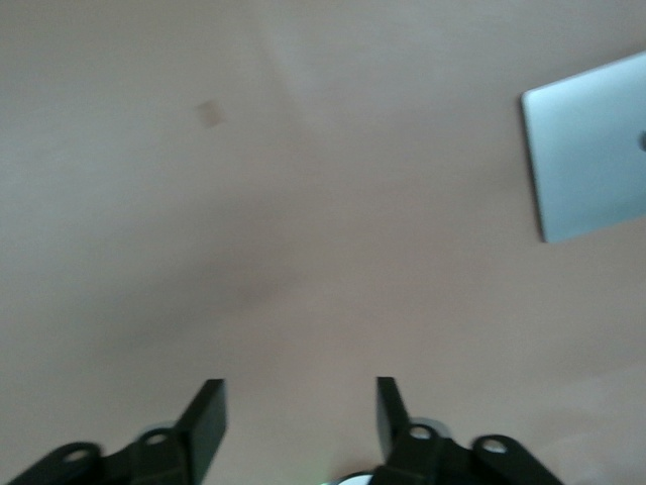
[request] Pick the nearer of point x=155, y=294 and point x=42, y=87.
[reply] point x=42, y=87
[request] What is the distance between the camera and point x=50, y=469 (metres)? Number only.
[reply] 0.098
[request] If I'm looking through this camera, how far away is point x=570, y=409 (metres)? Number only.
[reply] 0.658
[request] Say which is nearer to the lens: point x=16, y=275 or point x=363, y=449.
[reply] point x=16, y=275
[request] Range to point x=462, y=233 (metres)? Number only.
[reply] 0.549
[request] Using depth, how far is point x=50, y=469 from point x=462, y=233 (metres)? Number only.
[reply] 0.526
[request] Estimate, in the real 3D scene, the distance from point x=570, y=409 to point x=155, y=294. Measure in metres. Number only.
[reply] 0.699
